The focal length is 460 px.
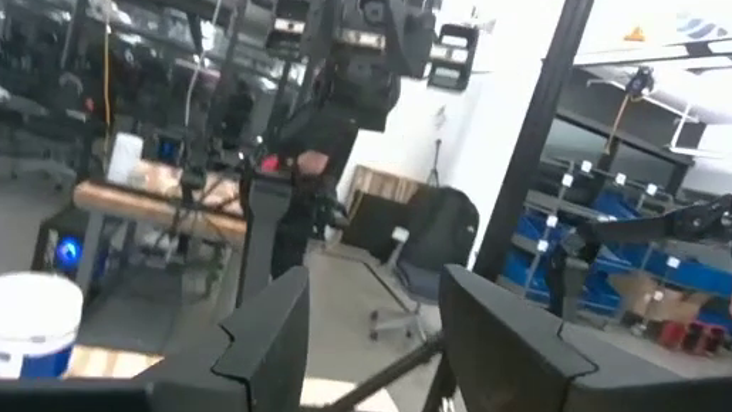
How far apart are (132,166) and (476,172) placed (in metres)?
3.64

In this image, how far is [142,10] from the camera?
399.7 centimetres

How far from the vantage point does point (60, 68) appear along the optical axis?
3.85m

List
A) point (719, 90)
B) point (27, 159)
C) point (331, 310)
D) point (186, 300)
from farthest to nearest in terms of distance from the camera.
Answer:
point (719, 90) > point (27, 159) > point (331, 310) > point (186, 300)

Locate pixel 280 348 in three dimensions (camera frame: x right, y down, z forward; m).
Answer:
(-0.013, 0.022, 0.071)

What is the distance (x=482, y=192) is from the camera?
189.44 inches

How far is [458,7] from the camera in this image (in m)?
4.48

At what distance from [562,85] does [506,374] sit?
723 millimetres

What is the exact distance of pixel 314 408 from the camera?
2.497ft

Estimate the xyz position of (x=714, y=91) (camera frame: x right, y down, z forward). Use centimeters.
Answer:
(333.8, -110.0, 458.9)

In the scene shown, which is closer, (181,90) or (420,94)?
(181,90)

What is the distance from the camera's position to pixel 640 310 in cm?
504.1

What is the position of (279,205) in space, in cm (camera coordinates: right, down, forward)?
(-13.1, -0.1, 68.5)

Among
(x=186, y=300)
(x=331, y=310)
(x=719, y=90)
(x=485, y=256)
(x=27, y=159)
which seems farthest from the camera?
(x=719, y=90)

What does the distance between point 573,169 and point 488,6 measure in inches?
70.80

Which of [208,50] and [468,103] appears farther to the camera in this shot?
[468,103]

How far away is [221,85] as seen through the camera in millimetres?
4301

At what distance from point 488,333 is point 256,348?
0.04 m

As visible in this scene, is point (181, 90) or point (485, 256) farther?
point (181, 90)

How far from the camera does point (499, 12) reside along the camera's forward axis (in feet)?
14.28

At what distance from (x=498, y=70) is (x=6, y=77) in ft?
14.32

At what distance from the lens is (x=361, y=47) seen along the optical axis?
15.48 inches

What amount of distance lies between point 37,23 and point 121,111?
961mm
